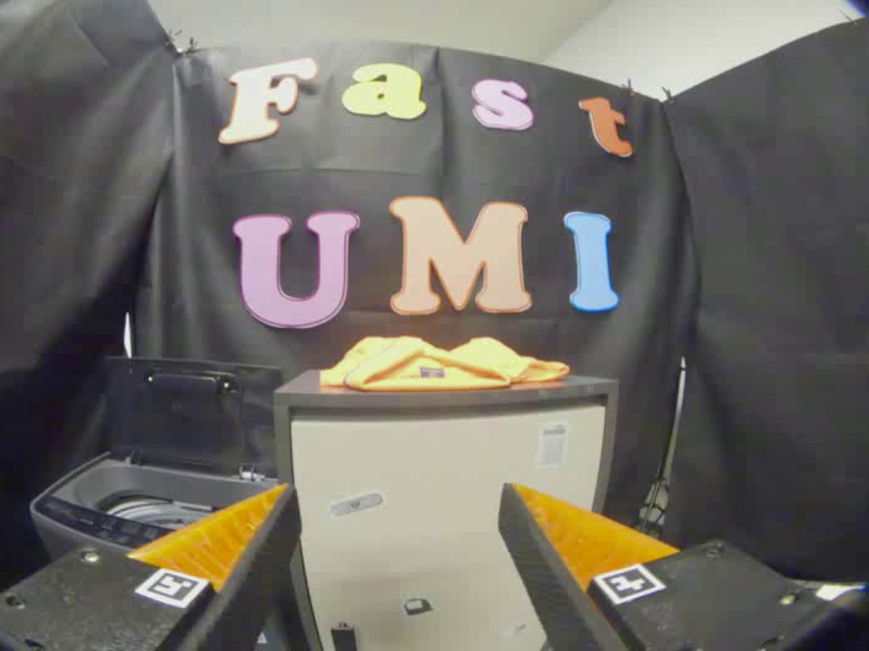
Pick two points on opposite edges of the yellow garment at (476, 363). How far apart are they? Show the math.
True span ≈ 27.6 cm
Edges: (337, 363), (565, 363)
Span in the image = 565 − 337 = 228 px
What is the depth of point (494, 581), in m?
0.39
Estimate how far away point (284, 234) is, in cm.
88.9
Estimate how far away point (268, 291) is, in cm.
89.7
